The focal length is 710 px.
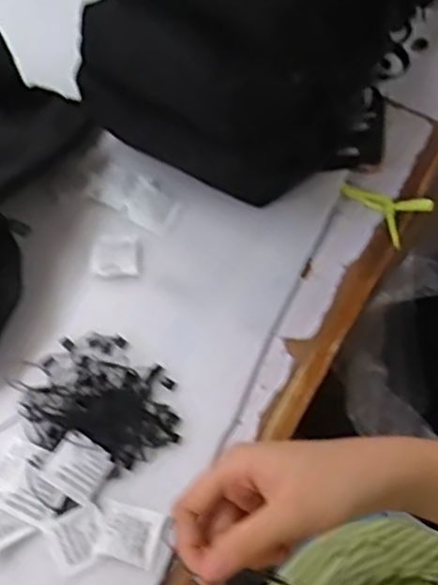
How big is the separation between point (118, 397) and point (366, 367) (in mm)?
305

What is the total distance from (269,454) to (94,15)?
0.361m

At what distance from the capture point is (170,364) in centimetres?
54.5

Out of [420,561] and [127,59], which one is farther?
[127,59]

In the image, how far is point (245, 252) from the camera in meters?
0.603

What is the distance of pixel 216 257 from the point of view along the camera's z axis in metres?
0.599

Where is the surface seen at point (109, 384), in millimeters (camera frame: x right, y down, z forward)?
(-83, 70, 535)

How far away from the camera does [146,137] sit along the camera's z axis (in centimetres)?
55.9

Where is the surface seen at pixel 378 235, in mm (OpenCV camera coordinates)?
(136, -48, 618)

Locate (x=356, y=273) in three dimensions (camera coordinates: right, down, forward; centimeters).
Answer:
(11.5, -1.6, 60.0)

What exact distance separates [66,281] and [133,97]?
15.0 centimetres

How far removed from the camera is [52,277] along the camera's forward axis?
1.858 feet

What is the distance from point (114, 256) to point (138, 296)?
0.040 metres

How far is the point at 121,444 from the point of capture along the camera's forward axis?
505 millimetres

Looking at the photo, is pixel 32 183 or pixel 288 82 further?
pixel 32 183

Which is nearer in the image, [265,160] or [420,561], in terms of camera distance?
[420,561]

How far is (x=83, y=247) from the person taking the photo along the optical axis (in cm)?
58.3

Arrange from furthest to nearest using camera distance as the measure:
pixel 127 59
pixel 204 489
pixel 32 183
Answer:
1. pixel 32 183
2. pixel 127 59
3. pixel 204 489

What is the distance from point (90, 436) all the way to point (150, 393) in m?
0.056

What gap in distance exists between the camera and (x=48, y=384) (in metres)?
0.531

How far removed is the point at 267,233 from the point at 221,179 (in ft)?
0.197

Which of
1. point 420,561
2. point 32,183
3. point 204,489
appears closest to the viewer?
point 204,489

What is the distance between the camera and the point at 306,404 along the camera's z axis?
546mm
